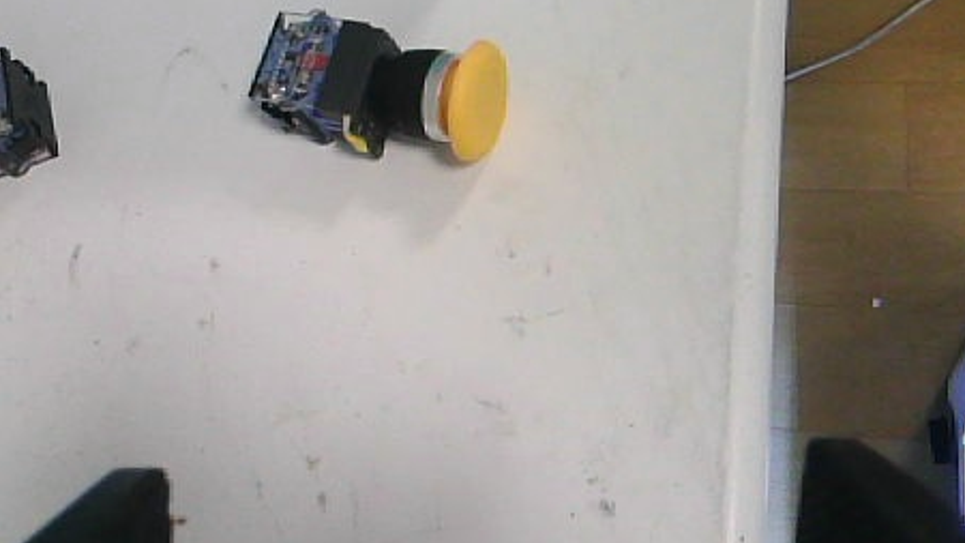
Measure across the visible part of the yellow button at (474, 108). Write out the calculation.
Actual size: about 3.7 cm
Opposite edges: (474, 43), (474, 159)
Size in pixels = 159 - 43 = 116 px
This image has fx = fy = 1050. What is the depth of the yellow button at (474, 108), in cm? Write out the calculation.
Depth = focal length * actual size / size in pixels = 1050 * 3.7 / 116 = 33.5 cm
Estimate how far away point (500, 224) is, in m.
0.343
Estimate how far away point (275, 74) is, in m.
0.343
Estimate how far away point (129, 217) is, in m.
0.369
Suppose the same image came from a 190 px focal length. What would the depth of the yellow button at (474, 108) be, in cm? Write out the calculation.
Depth = focal length * actual size / size in pixels = 190 * 3.7 / 116 = 6.1 cm
